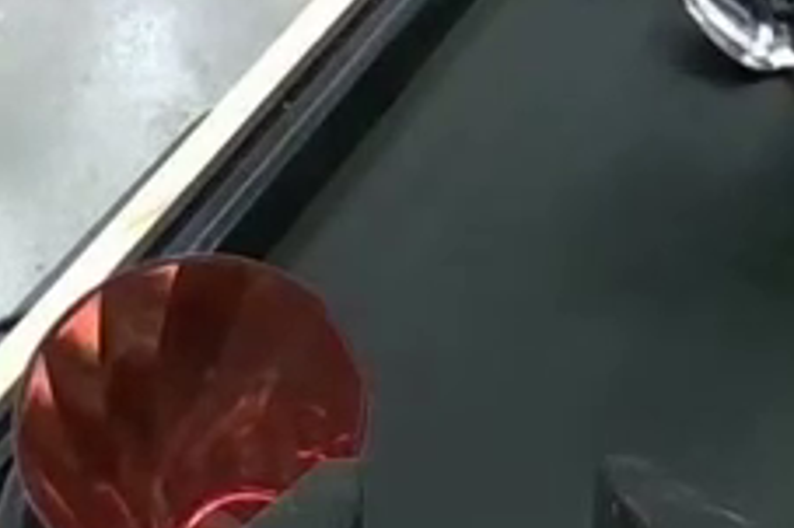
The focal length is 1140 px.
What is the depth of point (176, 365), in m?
0.328
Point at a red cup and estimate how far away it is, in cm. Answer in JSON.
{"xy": [190, 382], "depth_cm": 33.6}
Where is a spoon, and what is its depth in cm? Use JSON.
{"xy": [736, 15], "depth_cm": 53.8}
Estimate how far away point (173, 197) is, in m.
0.478
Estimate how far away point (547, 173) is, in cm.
51.2
